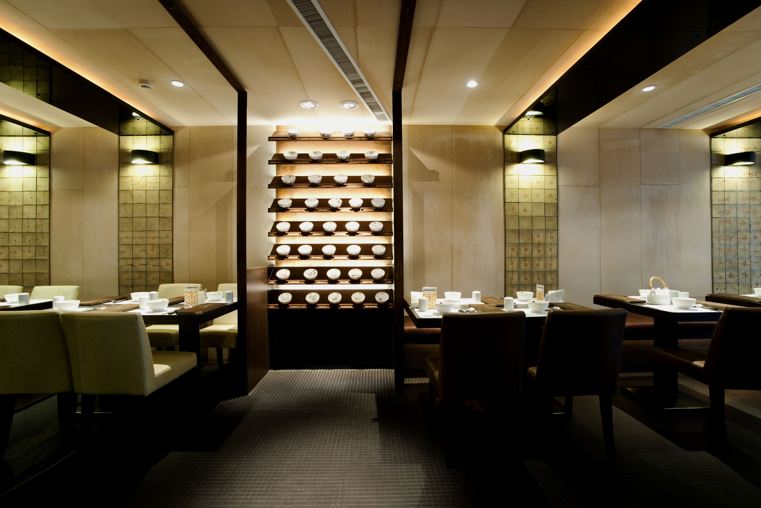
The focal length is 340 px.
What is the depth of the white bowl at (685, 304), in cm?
230.5
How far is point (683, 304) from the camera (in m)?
2.271
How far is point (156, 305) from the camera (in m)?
2.408
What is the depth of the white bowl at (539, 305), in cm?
234.1
